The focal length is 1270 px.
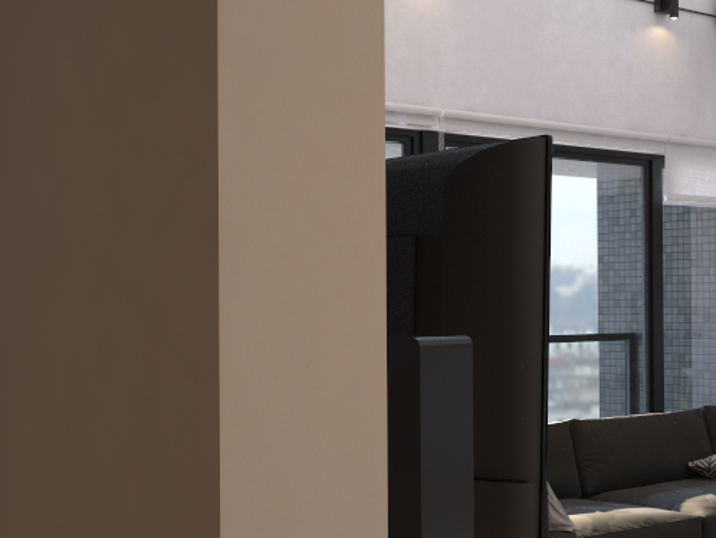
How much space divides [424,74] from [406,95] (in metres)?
0.16

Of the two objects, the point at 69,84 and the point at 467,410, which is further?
the point at 467,410

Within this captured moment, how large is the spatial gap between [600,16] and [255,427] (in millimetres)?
6209

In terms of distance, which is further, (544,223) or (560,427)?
(560,427)

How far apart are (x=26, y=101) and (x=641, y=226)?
20.4ft

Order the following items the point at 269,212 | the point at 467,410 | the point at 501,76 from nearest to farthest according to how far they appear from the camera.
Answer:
the point at 269,212 → the point at 467,410 → the point at 501,76

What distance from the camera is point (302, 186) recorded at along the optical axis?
81 centimetres

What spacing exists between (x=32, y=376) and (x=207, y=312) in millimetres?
281

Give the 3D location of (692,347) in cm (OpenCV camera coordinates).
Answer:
(191, 45, 719)

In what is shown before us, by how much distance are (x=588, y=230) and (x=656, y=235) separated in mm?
503

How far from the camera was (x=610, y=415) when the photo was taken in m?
6.78

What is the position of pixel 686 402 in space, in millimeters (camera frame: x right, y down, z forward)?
(1869, 757, 7151)

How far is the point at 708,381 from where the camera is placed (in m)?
7.26

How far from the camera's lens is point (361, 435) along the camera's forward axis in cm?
84

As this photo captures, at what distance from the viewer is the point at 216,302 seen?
779mm

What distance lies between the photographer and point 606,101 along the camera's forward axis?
263 inches

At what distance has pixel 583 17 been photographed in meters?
6.60

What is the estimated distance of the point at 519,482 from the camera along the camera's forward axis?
205cm

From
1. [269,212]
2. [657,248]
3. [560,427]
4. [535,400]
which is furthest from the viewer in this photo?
[657,248]

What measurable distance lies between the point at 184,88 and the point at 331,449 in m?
0.25

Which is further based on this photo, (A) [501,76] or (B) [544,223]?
(A) [501,76]

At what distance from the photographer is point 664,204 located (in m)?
7.08

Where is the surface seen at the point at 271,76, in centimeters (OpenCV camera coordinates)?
(-5, -12, 80)
